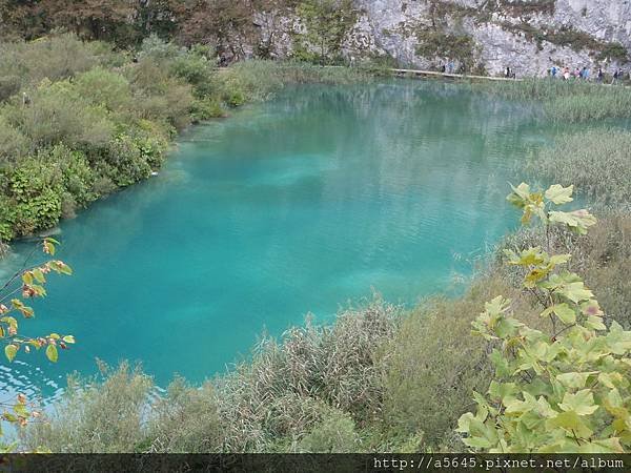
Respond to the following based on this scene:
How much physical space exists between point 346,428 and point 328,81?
32493mm

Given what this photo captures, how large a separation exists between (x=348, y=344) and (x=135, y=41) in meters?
32.4

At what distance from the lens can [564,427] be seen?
228 centimetres

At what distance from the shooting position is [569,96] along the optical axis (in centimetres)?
2928

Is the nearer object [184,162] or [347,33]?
[184,162]

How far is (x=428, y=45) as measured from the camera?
41719 millimetres

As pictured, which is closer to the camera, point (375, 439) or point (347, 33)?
point (375, 439)

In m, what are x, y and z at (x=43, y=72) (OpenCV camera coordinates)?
(-9.01, -5.45, 21.05)

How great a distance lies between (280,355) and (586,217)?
531 cm

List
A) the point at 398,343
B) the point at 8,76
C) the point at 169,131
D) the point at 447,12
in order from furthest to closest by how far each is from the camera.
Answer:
the point at 447,12, the point at 169,131, the point at 8,76, the point at 398,343

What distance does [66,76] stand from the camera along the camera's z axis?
2142 centimetres

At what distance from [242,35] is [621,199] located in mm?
29841

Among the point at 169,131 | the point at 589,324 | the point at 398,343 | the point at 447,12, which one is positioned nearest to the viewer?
the point at 589,324

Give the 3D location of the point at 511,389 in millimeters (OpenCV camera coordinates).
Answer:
(868, 677, 2811)

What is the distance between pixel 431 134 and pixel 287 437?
1986 centimetres

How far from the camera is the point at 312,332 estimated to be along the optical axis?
806 cm

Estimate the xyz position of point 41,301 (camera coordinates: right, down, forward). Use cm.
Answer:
(-483, 114, 1119)

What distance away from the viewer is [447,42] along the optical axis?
136 feet

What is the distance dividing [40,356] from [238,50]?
3391 centimetres

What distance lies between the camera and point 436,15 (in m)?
42.8

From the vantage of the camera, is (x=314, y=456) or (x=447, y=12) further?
(x=447, y=12)

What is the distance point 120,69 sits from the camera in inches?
922

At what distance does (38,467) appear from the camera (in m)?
5.79
